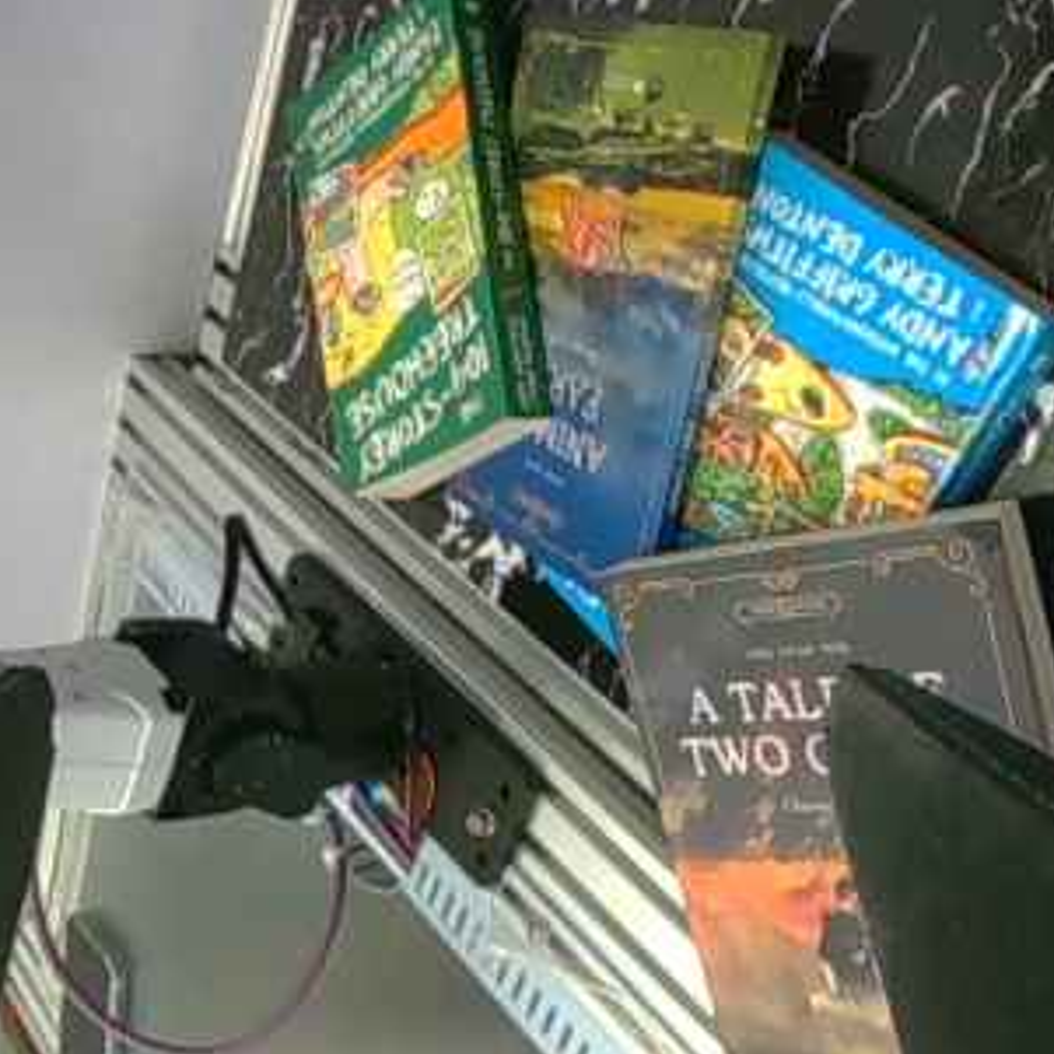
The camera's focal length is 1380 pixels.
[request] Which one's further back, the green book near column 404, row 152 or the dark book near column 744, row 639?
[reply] The green book
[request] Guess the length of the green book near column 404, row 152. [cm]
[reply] 20.4 cm
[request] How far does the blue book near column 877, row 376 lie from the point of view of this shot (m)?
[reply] 0.438 m
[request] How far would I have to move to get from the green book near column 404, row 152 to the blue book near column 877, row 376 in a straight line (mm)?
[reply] 252 mm
